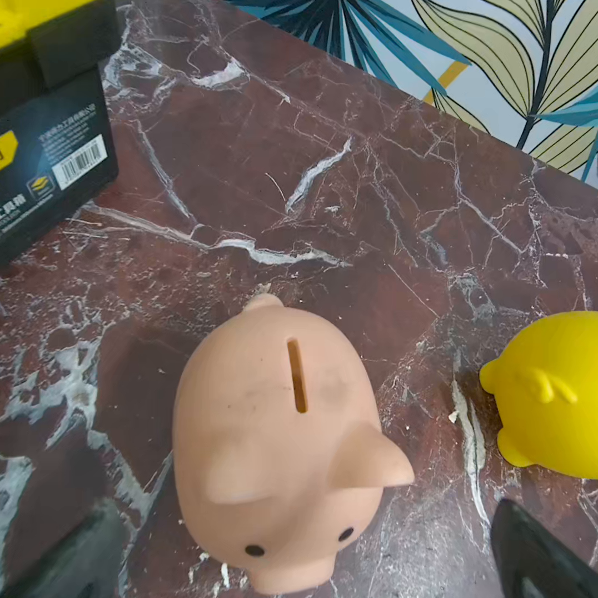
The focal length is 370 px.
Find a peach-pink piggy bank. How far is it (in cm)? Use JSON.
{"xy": [286, 459], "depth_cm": 14.1}
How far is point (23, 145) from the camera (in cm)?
21.4
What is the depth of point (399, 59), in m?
0.500
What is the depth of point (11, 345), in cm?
23.3
